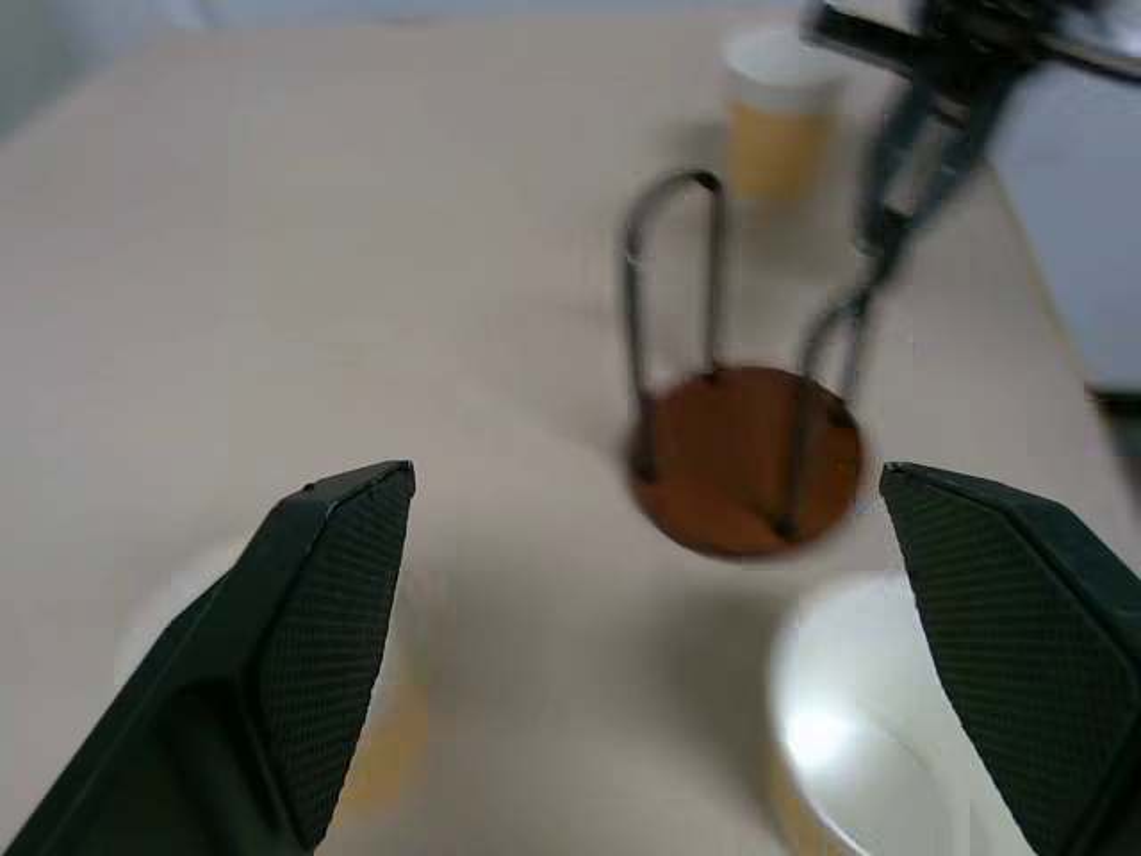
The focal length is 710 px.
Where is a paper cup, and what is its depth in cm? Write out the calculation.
Location: (787, 84)
Edge pixels: (730, 115), (835, 115)
Size in the image = 835 - 730 = 105 px
Actual size ~ 6.1 cm
Depth = focal length * actual size / size in the image = 710 * 6.1 / 105 = 41.2 cm
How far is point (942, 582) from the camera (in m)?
0.088
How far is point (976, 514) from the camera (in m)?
0.080
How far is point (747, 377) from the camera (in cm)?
33.3
